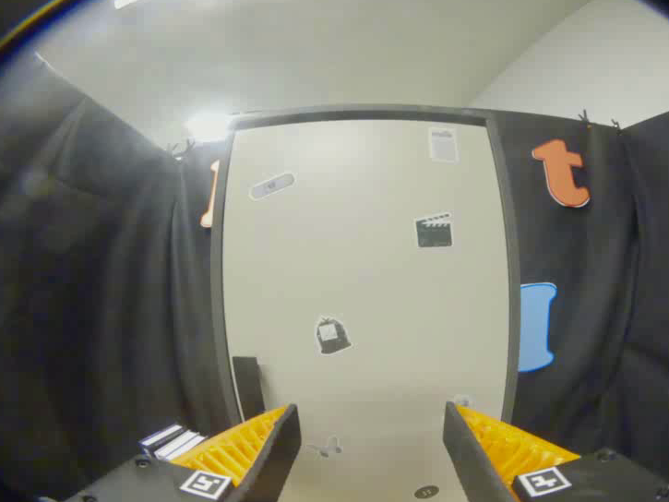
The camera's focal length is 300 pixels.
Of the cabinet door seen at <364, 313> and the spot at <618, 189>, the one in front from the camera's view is the cabinet door seen at <364, 313>.
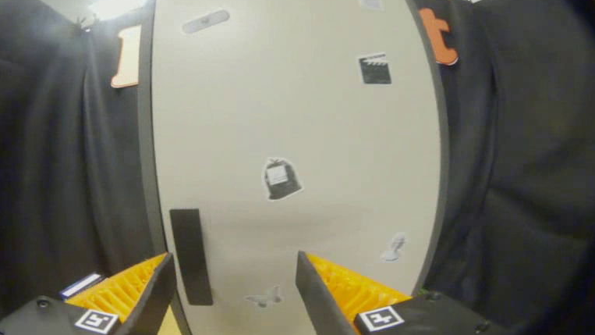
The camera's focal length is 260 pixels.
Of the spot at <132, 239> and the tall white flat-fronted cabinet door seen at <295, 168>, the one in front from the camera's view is the tall white flat-fronted cabinet door seen at <295, 168>.
